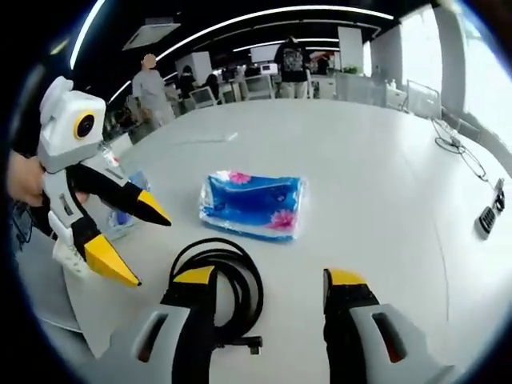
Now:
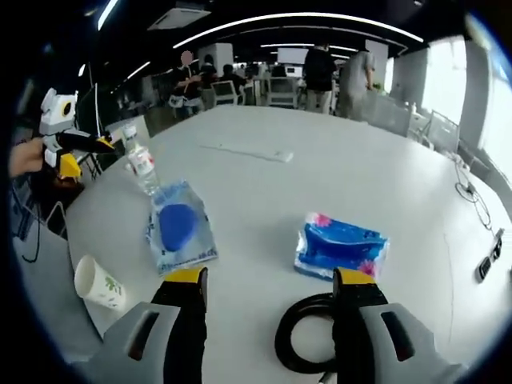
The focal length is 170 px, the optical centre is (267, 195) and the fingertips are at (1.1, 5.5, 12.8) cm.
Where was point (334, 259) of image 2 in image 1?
[244, 212]
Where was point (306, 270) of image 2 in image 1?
[212, 223]
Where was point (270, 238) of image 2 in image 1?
[191, 201]
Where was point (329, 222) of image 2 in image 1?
[248, 179]
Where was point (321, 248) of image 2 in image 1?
[228, 201]
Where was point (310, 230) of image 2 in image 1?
[213, 181]
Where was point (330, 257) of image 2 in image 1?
[240, 210]
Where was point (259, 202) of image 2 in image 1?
[192, 174]
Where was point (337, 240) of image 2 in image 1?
[240, 188]
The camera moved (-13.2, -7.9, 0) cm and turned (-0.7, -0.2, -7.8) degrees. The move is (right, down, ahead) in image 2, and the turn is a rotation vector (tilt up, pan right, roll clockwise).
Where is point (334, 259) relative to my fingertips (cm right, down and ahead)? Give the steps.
Match in image 1: (244, 212)
Lens distortion: too large to triangulate
Estimated depth: about 22.3 cm
Right of the camera: about 9.8 cm
Down from the camera: about 9.4 cm
From the fingertips = (right, down, depth) - fingertips = (9.8, 9.4, 22.3) - (1.1, 5.5, 12.8) = (8.7, 3.9, 9.5) cm
Between the fingers? no
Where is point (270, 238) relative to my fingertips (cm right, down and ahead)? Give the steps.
Match in image 1: (191, 201)
Lens distortion: too large to triangulate
Estimated depth: about 26.4 cm
Right of the camera: about 0.6 cm
Down from the camera: about 6.9 cm
From the fingertips = (right, down, depth) - fingertips = (0.6, 6.9, 26.4) - (1.1, 5.5, 12.8) = (-0.5, 1.4, 13.6) cm
Between the fingers? no
